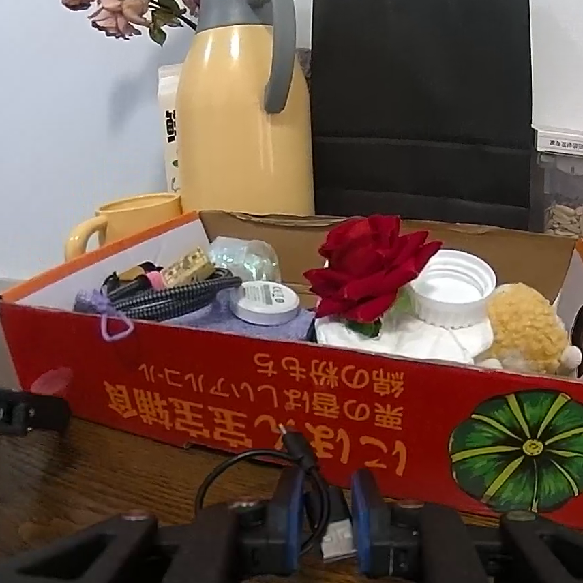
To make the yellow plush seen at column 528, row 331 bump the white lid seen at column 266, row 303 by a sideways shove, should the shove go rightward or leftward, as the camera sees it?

Leftward

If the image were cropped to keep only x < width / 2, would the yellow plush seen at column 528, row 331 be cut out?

Yes

